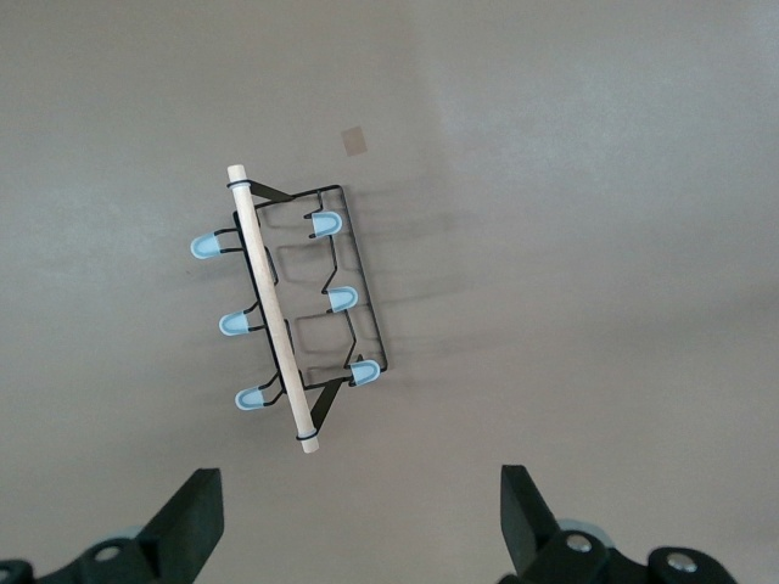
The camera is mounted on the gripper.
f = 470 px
holder pixel: [273, 309]
